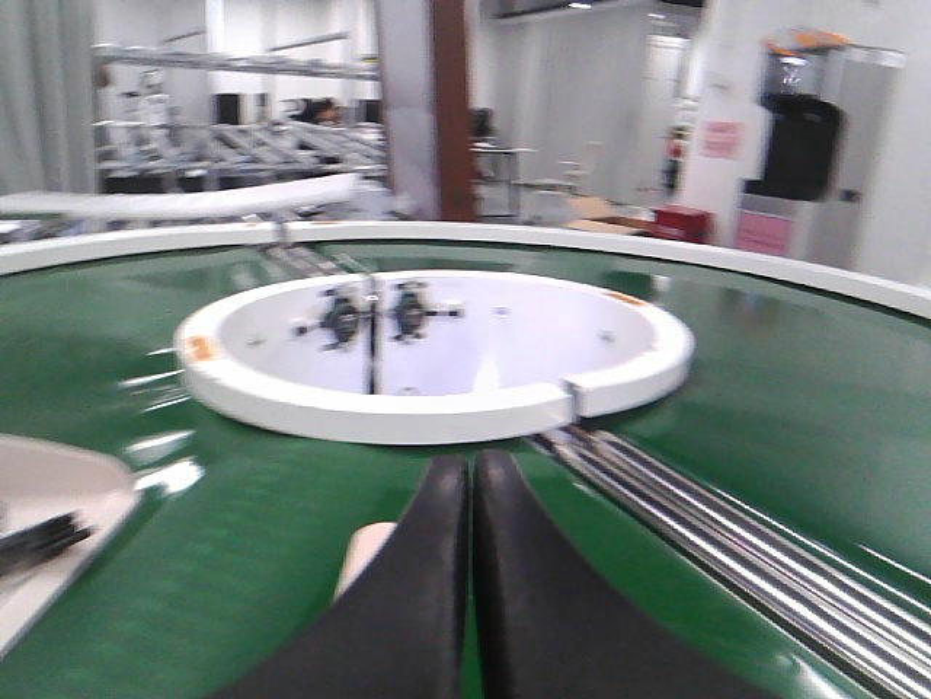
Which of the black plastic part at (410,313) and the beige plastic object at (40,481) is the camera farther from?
The black plastic part

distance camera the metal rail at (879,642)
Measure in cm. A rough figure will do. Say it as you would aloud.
Forty-four centimetres

